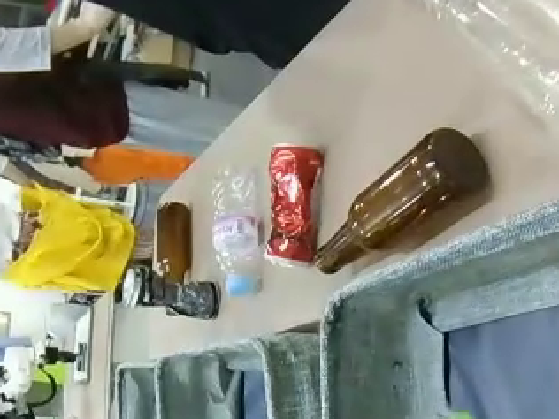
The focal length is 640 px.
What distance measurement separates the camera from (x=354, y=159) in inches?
24.39

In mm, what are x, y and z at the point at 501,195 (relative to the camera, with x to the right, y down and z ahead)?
(155, -12, 429)

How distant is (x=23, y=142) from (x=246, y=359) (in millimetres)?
1713

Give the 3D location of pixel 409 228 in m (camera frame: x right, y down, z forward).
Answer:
(0.100, 0.014, 0.483)

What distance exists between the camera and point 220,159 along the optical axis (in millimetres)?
980

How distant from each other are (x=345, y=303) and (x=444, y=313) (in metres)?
0.07

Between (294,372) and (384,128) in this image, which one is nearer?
(294,372)

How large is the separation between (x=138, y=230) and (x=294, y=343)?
2.44 metres

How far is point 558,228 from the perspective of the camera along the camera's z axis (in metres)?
0.28

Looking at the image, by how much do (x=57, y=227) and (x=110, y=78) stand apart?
0.71 meters

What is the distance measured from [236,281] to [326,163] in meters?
0.19

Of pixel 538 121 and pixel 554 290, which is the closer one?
pixel 554 290

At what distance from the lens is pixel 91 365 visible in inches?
98.67

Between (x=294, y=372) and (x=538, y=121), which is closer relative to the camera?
(x=538, y=121)

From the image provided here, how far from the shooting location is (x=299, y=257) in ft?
2.14

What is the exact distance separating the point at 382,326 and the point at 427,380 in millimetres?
53

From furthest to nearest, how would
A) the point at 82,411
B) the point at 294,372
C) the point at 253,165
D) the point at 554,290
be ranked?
the point at 82,411 > the point at 253,165 > the point at 294,372 > the point at 554,290

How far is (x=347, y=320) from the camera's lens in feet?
1.50

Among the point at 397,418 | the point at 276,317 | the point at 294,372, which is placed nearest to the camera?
the point at 397,418

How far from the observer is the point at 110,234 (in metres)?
2.65

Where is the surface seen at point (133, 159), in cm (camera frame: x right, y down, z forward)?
(-60.9, -21.3, 263.5)

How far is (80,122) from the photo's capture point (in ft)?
6.90

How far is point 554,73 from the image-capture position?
1.292 ft
